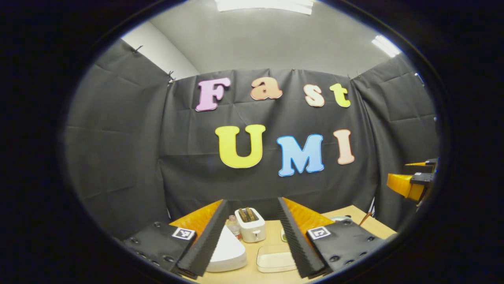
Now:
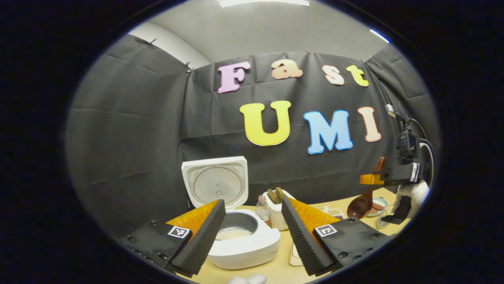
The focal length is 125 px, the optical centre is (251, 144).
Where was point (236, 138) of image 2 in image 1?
[211, 159]
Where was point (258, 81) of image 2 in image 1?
[236, 100]
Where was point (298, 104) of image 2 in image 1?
[273, 127]
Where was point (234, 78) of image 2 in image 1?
[213, 96]
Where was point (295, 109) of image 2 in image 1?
[270, 133]
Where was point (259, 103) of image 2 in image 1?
[234, 126]
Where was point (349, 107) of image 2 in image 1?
[325, 130]
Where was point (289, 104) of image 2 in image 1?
[263, 128]
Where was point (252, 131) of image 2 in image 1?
[226, 154]
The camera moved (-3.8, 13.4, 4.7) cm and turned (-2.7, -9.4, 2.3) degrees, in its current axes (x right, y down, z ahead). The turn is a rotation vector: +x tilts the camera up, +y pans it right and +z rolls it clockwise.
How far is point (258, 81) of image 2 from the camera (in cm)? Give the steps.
Match in image 1: (236, 100)
Lens distortion: too large to triangulate
Depth ≈ 87.1 cm
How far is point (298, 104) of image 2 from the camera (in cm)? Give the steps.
Match in image 1: (273, 127)
Lens distortion: too large to triangulate
Depth ≈ 80.7 cm
